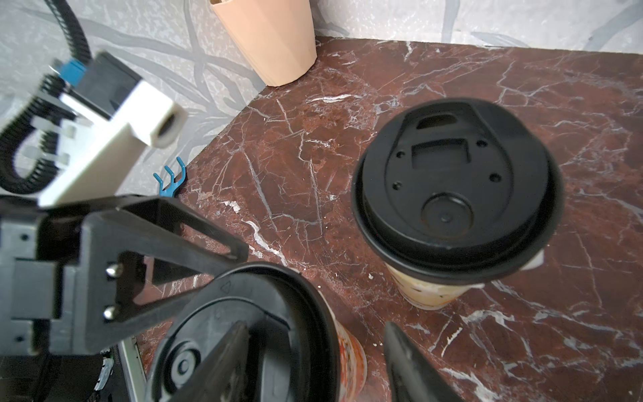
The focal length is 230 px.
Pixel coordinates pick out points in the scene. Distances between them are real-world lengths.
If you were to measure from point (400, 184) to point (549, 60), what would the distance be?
415mm

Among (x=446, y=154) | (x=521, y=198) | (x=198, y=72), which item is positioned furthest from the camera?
(x=198, y=72)

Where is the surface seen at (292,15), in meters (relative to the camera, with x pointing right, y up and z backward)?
(-0.043, 0.351, -0.454)

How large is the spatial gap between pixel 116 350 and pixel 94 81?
0.391m

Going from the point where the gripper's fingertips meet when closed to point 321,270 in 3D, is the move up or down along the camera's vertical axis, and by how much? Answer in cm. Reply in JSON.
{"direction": "down", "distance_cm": 3.2}

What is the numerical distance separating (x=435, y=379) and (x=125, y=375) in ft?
1.430

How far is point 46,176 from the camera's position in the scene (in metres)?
0.131

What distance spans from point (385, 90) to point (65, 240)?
456 millimetres

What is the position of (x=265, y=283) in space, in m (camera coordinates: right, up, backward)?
(-0.022, -0.034, -0.103)

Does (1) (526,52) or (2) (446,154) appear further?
(1) (526,52)

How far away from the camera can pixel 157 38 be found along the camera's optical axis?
0.470m

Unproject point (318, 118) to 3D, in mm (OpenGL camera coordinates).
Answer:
(9, 157, -451)

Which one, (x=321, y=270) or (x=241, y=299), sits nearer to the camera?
(x=241, y=299)

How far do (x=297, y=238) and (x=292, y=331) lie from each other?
24.3cm

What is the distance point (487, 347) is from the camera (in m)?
0.204

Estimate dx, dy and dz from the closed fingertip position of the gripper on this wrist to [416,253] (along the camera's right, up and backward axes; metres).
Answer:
(0.044, 0.030, -0.004)

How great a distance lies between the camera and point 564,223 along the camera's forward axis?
0.229 metres

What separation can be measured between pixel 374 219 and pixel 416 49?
1.575 ft

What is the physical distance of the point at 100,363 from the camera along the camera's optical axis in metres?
0.326

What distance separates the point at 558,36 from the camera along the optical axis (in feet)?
1.124

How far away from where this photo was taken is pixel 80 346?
111 millimetres

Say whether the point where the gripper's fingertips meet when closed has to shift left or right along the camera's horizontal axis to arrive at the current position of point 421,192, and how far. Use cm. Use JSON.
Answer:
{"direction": "right", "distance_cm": 4.8}

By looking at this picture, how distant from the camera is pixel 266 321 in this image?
0.311ft

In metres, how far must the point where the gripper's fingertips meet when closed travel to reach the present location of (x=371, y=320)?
0.178

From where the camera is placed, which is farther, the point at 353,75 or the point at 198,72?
the point at 198,72

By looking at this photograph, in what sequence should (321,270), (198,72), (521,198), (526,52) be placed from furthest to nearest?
(198,72) → (526,52) → (321,270) → (521,198)

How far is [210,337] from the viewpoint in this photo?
3.95 inches
